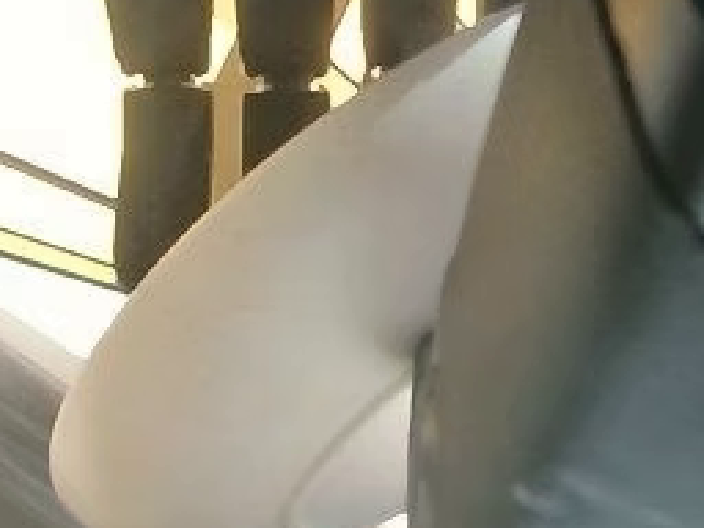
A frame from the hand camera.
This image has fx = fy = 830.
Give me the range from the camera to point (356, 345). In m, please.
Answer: roughly 0.106 meters
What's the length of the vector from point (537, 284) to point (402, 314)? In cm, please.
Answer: roughly 3.7 centimeters
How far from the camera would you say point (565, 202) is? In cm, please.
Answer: roughly 6.3 centimeters
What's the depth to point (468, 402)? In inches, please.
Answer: roughly 3.2 inches
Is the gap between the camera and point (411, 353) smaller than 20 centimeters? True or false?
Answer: true
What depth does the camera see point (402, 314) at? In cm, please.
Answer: roughly 10.3 centimeters
